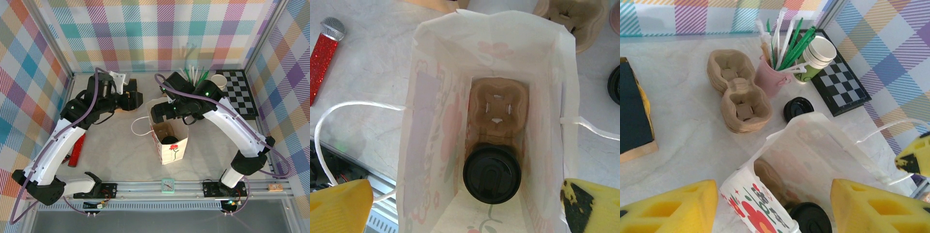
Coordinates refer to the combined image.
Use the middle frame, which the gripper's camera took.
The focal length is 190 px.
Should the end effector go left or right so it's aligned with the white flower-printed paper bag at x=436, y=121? left
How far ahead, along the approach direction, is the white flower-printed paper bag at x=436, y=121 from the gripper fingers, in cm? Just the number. 12.6
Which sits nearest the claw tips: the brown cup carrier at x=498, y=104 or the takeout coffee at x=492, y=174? takeout coffee
